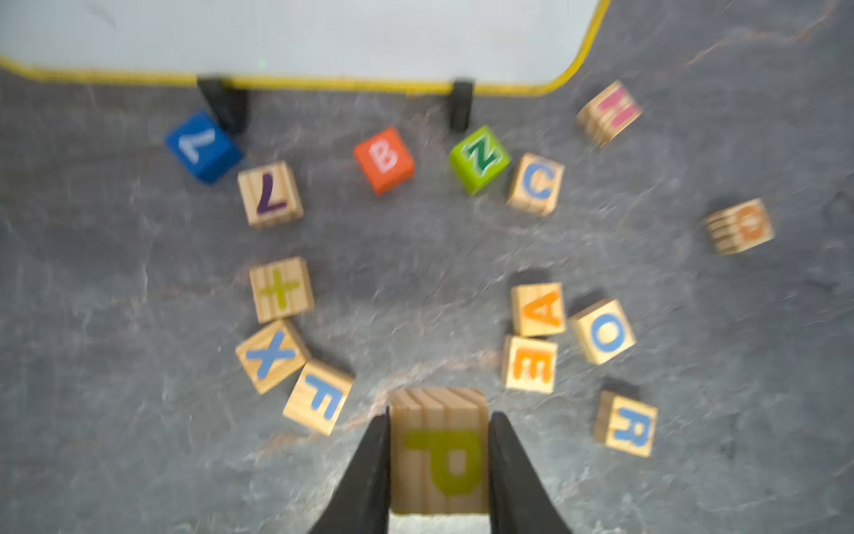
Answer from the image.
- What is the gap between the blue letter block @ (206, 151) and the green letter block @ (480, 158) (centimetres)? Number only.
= 13.6
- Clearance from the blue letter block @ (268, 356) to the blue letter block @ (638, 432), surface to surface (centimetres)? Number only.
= 20.3
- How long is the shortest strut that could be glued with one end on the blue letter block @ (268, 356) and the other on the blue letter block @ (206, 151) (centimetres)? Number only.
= 9.9
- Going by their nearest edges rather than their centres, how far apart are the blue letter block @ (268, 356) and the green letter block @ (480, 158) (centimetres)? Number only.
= 14.3
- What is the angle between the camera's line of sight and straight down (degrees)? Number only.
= 8
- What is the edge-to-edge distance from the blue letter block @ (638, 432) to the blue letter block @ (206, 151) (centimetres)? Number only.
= 28.6
